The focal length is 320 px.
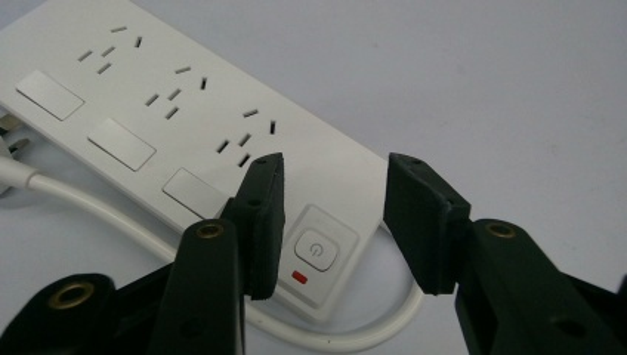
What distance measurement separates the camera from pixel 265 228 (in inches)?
3.08

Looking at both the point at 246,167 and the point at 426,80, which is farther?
the point at 426,80

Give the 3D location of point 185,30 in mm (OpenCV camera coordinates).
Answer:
(-84, -97, 209)

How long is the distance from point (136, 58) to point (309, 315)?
155 mm

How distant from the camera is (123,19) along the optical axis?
17.6 cm

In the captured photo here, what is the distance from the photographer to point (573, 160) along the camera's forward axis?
213 mm

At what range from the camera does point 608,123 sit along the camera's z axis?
0.758ft

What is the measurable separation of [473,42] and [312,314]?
0.752 feet

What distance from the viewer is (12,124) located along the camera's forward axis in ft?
0.508

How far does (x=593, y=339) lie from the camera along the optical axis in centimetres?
4.9

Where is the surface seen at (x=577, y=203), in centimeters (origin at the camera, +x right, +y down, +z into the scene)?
(16.7, 1.6, 20.1)

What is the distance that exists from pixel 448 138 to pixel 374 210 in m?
0.087

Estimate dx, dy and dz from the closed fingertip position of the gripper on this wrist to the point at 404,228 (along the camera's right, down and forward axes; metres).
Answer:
(0.017, 0.013, -0.016)

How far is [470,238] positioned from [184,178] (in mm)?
120

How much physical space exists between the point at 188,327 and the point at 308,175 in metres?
0.109

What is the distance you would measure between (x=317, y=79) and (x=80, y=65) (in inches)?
5.10

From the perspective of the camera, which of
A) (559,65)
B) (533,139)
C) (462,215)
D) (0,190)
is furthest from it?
(559,65)

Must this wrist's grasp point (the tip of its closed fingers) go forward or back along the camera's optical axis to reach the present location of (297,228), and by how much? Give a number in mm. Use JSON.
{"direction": "forward", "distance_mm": 33}

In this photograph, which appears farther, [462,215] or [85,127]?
[85,127]

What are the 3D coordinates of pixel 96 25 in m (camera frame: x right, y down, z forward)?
(-0.117, -0.082, 0.172)

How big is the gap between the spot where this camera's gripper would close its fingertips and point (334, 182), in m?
0.045

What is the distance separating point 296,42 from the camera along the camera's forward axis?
21.8 centimetres

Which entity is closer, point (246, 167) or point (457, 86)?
point (246, 167)

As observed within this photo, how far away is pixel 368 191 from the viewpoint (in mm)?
157

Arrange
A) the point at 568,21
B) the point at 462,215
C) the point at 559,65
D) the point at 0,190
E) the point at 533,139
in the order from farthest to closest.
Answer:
the point at 568,21 > the point at 559,65 > the point at 533,139 > the point at 0,190 > the point at 462,215

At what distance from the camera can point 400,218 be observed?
9.8 cm

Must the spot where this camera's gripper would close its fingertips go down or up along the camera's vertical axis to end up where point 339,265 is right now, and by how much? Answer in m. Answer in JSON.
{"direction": "down", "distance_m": 0.036}
